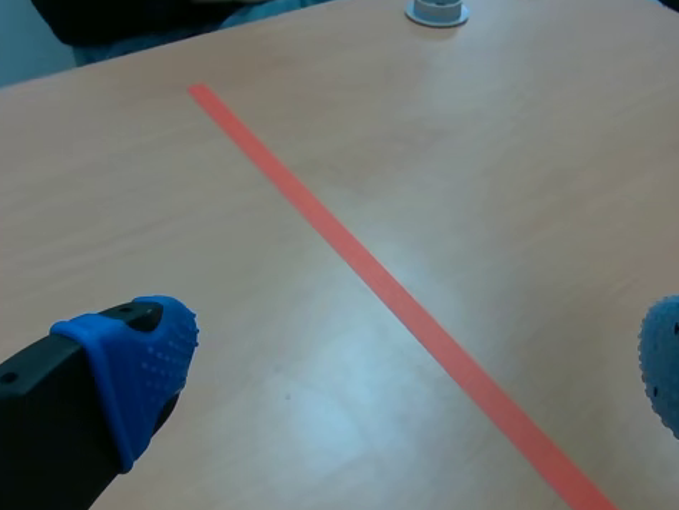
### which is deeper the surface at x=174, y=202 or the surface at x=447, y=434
The surface at x=174, y=202

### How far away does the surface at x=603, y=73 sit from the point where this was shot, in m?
Roughly 0.557 meters

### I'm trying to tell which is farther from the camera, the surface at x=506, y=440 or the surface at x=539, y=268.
The surface at x=539, y=268

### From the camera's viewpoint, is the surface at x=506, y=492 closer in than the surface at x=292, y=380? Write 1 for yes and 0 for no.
1

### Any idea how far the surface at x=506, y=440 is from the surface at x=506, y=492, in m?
Roughly 0.030 meters

